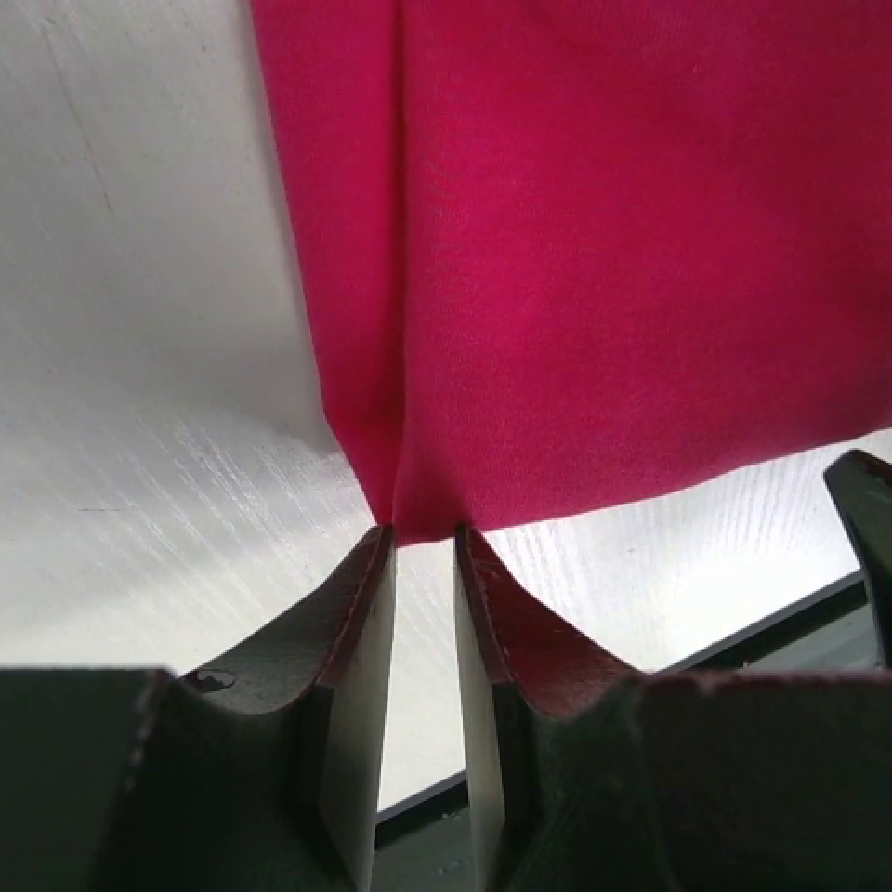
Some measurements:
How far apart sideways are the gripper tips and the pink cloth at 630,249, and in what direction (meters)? right: 0.034 m
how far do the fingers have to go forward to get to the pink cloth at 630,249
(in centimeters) 1.9 cm
